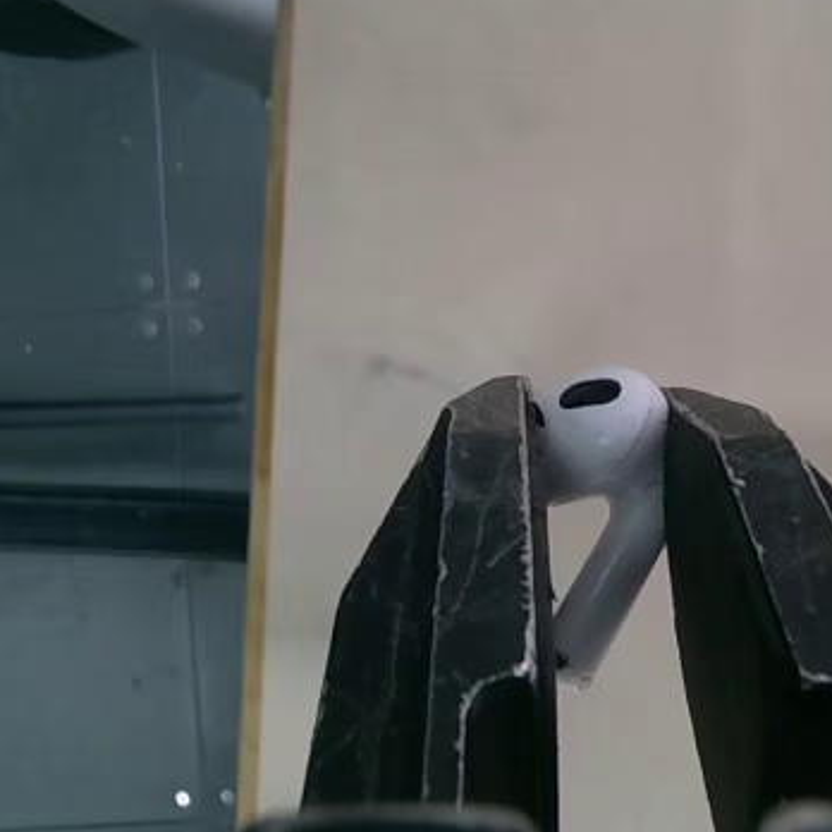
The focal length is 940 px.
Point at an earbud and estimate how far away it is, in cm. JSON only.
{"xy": [596, 443], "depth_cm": 9.5}
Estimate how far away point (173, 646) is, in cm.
75.4
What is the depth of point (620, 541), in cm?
9.8
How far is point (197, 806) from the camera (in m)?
0.753
